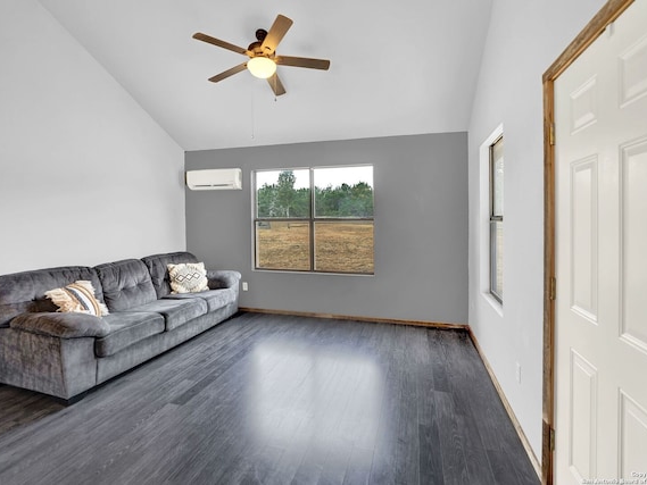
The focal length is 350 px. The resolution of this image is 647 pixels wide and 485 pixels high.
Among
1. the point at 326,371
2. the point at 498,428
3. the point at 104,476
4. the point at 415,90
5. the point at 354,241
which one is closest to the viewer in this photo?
the point at 104,476

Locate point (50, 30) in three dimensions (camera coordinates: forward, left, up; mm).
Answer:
(3407, 2728, 2125)

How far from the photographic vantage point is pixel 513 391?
2.33 m

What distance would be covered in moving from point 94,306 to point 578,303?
3.66 m

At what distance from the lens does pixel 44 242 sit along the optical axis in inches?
133

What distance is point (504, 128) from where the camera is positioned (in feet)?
8.40

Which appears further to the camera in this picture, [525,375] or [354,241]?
[354,241]

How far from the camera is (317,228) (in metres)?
4.90

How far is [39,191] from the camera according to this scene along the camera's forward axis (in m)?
3.33

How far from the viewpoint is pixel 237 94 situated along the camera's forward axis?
4147mm

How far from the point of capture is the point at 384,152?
4.50 metres

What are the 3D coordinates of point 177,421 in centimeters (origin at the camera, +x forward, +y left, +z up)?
(231, 98, -121)

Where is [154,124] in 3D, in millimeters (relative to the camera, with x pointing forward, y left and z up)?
(4743, 2341, 1633)

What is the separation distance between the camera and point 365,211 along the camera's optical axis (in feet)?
15.3

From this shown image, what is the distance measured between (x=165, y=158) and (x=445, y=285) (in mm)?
4219

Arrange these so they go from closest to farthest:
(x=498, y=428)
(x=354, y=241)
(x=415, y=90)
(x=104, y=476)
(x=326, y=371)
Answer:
1. (x=104, y=476)
2. (x=498, y=428)
3. (x=326, y=371)
4. (x=415, y=90)
5. (x=354, y=241)

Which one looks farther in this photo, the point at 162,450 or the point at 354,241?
the point at 354,241

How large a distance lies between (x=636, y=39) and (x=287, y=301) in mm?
4385

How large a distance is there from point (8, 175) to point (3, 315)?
50.0 inches

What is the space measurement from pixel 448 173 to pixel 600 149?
312 centimetres

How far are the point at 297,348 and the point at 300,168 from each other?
97.2 inches

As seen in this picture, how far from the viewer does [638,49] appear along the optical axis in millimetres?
1064
